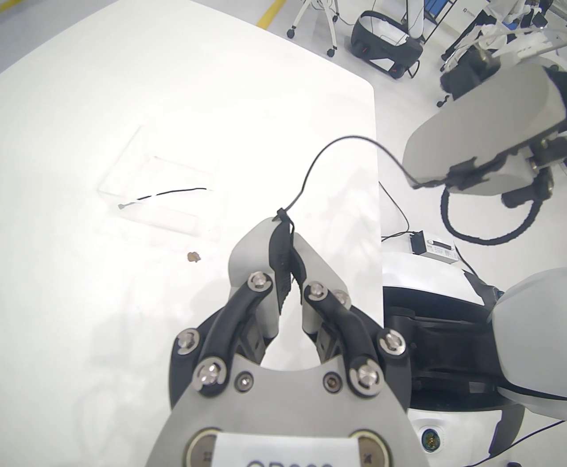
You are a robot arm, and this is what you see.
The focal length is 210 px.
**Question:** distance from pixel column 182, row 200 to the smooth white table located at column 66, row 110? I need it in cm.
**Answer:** About 19.3 centimeters.

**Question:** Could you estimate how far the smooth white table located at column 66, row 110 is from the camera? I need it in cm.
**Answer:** About 24.4 centimeters.

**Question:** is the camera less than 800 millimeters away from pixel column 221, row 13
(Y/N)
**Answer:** Y.

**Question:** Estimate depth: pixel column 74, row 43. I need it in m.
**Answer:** About 0.288 meters.

